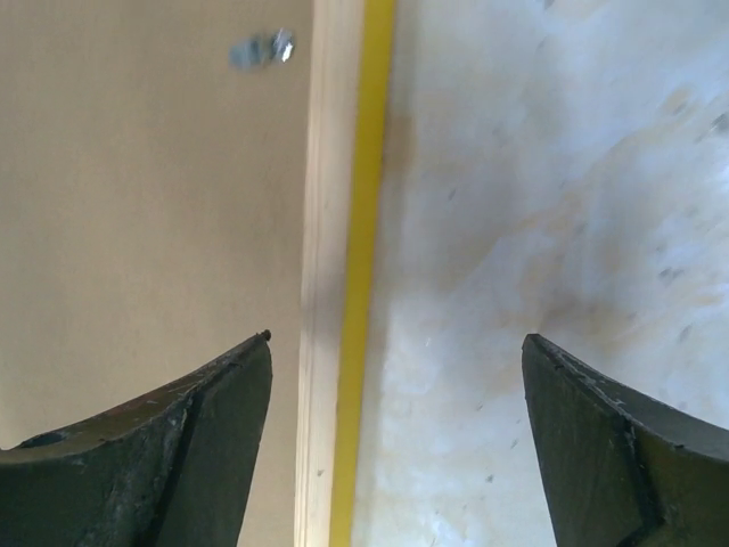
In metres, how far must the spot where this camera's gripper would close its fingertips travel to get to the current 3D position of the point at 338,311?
0.034

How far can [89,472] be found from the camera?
0.065 meters

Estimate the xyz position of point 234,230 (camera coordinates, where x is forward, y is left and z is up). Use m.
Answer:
(0.185, 0.047, 0.016)

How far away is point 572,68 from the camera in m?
0.128

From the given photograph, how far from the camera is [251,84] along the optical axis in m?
0.167

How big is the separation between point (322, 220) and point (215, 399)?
0.080 metres

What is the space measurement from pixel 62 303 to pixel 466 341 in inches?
7.37

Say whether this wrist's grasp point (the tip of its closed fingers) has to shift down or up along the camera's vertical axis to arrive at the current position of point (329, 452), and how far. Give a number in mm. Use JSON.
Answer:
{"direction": "down", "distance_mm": 48}

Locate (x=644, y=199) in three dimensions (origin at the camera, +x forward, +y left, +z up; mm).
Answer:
(128, -77, 20)

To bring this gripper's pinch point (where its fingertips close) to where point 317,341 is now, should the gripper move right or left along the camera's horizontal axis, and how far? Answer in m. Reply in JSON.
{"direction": "left", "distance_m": 0.027}

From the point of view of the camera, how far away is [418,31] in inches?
5.59

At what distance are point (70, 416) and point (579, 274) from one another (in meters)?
0.251

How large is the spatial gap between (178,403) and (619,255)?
0.387 feet

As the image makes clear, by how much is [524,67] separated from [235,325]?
0.450 feet

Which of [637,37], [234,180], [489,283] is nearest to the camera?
[637,37]

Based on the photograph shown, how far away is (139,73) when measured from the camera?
7.28 inches

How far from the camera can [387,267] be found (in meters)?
0.165

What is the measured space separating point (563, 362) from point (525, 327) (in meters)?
0.039

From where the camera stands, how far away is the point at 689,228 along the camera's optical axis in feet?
0.410

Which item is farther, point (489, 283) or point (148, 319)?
point (148, 319)

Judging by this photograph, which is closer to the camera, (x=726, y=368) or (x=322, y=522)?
(x=726, y=368)

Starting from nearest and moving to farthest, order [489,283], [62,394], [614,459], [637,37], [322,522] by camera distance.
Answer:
[614,459]
[637,37]
[489,283]
[322,522]
[62,394]

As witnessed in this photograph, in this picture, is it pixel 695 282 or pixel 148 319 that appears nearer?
pixel 695 282

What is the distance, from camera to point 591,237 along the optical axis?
13.6cm

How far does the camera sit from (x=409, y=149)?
5.98 inches

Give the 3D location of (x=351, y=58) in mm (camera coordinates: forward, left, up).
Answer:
(150, 4, 65)

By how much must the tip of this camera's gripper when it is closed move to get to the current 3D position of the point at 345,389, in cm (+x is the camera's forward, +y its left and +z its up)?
(3.6, 1.7, -2.1)
